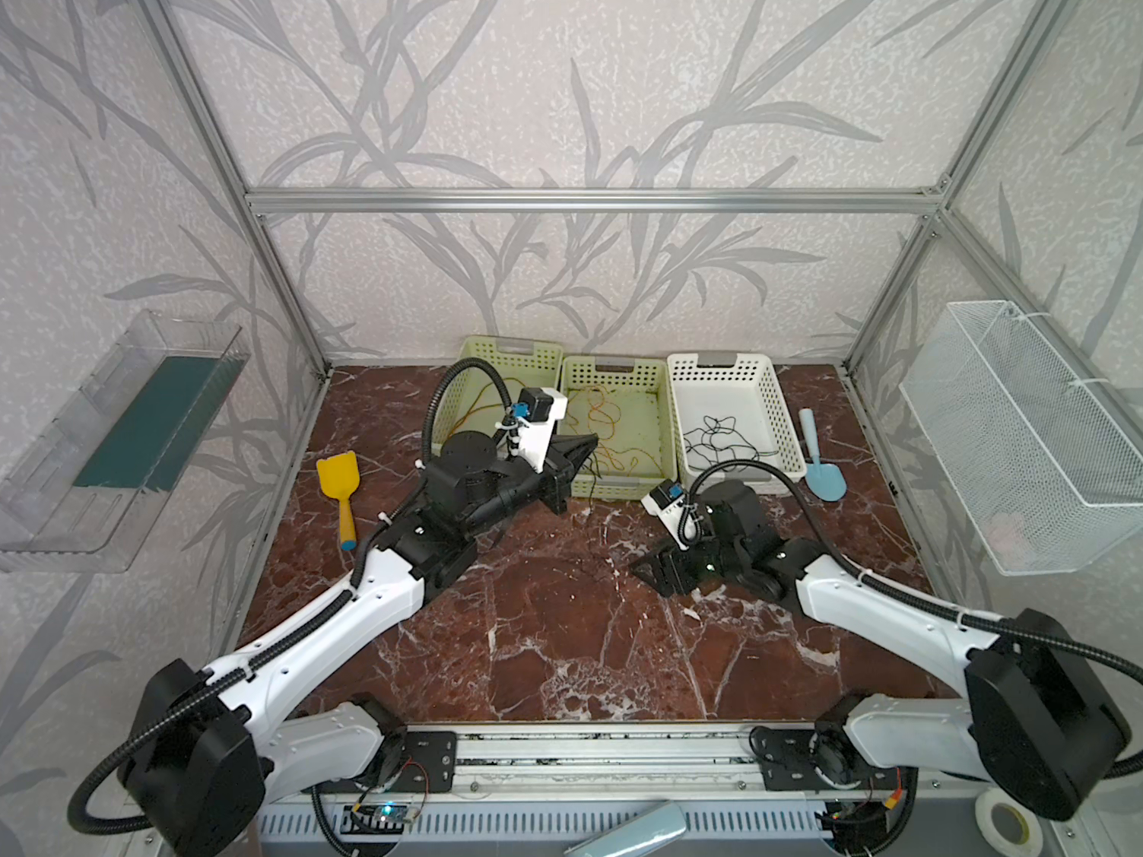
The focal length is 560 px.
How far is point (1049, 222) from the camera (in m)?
0.789
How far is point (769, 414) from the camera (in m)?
1.120
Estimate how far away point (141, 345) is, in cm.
75.7
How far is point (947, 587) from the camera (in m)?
0.960
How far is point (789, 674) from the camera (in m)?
0.832
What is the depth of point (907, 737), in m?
0.565
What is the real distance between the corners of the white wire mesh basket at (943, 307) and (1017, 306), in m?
0.095
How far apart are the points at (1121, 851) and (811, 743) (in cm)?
37.2
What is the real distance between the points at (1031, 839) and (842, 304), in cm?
89.7
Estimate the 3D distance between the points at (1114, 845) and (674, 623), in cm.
58.2
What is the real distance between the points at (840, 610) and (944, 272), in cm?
73.7
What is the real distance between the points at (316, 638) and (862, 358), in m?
1.201
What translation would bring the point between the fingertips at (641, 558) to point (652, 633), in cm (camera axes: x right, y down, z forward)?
1.9, 12.0, 1.8
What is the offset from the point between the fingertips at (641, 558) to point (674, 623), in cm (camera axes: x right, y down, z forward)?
5.6, 11.0, 2.7
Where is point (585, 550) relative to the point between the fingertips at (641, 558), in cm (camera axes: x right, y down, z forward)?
-8.0, 1.3, 10.5
